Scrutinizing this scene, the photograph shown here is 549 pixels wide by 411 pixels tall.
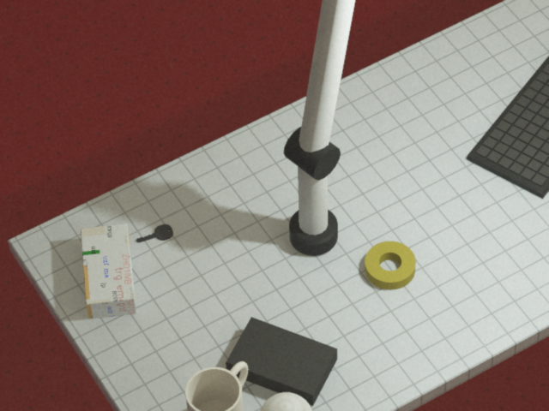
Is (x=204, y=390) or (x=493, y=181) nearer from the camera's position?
(x=204, y=390)

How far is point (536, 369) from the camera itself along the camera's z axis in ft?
11.970

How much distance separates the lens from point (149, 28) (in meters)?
4.171

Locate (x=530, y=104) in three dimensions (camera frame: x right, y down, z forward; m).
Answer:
(0.383, -0.152, 3.011)

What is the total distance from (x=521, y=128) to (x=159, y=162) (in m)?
1.144

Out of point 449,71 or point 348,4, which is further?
point 449,71

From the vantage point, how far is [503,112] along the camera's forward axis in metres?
3.003

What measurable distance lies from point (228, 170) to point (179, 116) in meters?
1.074

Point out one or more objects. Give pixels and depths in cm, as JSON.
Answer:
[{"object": "mug", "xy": [216, 389], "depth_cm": 270.6}]

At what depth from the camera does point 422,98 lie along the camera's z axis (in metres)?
3.042

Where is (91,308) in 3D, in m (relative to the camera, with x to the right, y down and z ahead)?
(-0.255, 0.144, 2.797)

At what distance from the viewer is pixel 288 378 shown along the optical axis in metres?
2.717

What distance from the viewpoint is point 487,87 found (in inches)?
120.11

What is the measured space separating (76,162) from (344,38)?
1.481m

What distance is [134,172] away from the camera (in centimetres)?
394.5

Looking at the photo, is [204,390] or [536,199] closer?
[204,390]

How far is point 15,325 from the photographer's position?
3736 mm

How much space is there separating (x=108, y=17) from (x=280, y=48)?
0.372 metres
